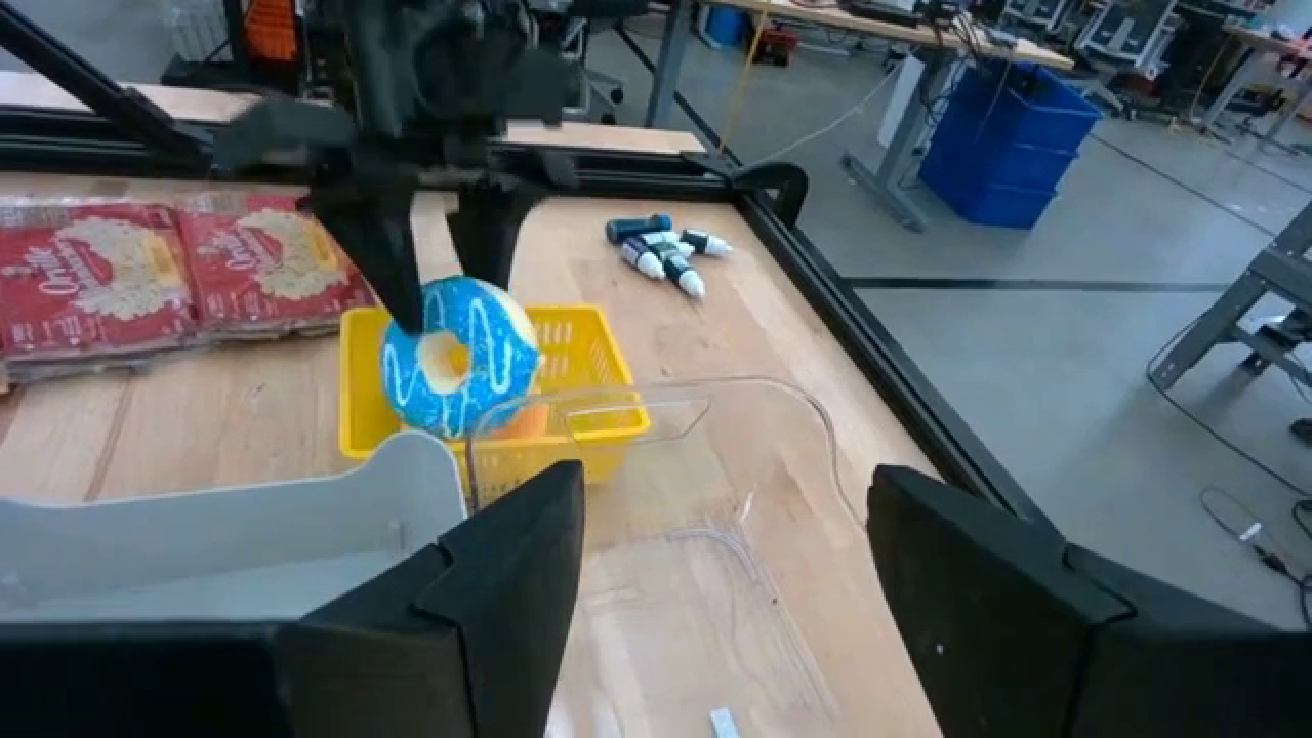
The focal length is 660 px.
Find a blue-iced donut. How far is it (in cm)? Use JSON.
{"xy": [480, 335], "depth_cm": 32.0}
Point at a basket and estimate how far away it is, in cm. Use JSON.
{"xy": [585, 365], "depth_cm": 42.2}
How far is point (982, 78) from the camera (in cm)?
278.8
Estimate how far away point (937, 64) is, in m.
2.654
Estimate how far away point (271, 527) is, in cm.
28.5
